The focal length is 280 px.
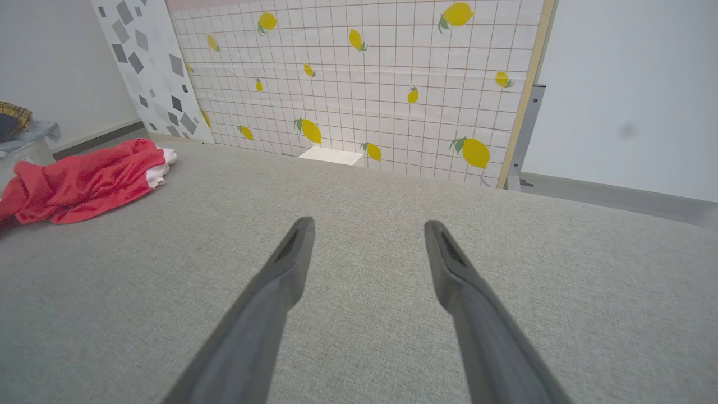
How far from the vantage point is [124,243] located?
304 mm

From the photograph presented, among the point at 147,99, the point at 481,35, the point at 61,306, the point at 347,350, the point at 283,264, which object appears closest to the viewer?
the point at 283,264

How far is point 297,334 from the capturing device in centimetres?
20.8

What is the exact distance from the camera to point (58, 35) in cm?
124.2

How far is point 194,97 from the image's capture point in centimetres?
111.7

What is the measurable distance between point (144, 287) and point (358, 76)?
0.723 meters

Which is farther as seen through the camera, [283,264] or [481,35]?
[481,35]

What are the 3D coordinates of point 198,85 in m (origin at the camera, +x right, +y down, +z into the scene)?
(-0.625, -0.455, 1.074)

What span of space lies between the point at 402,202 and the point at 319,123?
673 mm

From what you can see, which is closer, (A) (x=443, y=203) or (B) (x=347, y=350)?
(B) (x=347, y=350)

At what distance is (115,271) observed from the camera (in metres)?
0.271

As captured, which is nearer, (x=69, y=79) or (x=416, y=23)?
(x=416, y=23)

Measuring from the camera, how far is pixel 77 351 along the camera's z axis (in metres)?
0.205

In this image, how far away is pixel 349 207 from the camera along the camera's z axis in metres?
0.338

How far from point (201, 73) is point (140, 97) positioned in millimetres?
484

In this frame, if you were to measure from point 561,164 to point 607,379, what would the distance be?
840 mm

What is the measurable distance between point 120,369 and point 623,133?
3.574 feet

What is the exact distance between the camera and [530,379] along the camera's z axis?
0.054 meters

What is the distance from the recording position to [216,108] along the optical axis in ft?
3.632

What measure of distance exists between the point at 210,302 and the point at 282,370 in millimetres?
94

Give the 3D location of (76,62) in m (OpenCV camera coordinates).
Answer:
(-1.439, -0.709, 1.336)

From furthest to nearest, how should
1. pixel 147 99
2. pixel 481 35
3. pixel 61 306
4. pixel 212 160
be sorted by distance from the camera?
1. pixel 147 99
2. pixel 481 35
3. pixel 212 160
4. pixel 61 306

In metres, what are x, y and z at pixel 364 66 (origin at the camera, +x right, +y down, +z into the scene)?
(0.017, -0.374, 0.769)
